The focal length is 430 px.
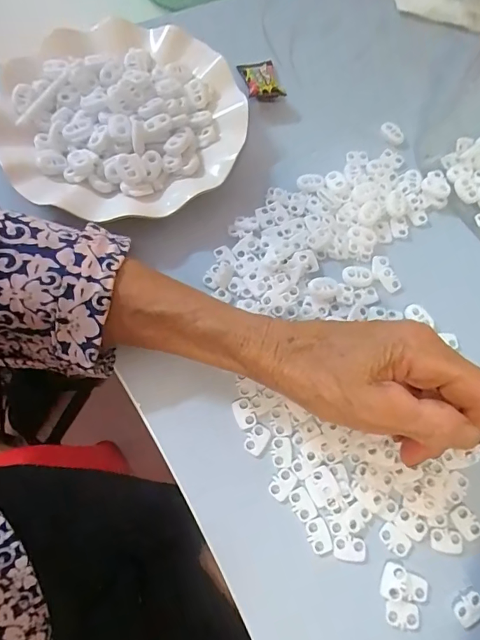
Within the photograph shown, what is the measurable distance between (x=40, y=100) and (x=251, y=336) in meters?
0.256

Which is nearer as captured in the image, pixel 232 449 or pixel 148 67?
pixel 232 449

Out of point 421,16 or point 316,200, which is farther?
point 421,16

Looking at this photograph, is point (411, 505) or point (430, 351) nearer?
point (430, 351)

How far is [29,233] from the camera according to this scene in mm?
252

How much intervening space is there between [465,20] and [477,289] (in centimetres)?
29.1

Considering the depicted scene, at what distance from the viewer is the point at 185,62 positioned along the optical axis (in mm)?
366

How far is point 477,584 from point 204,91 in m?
0.379

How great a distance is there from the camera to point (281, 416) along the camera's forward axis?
0.274 metres

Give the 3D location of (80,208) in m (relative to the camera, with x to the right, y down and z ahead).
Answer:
(-0.110, -0.077, 0.299)

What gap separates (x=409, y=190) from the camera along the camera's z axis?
1.121 feet

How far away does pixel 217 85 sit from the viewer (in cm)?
34.4

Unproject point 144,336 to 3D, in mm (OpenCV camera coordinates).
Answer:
(-55, 9, 253)

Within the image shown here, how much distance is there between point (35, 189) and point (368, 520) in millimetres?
302

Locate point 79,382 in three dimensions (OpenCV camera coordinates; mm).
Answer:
(-360, 141, 978)

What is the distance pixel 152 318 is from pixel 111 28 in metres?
0.272

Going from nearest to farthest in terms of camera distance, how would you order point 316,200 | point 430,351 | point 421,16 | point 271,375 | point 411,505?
point 430,351, point 271,375, point 411,505, point 316,200, point 421,16

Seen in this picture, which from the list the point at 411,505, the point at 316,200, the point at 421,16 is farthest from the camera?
the point at 421,16

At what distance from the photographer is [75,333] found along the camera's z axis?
250 mm

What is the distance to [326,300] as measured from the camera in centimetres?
30.2

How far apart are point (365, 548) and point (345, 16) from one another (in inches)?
17.72

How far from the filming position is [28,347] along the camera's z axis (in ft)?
0.911

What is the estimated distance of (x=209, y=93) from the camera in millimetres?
343
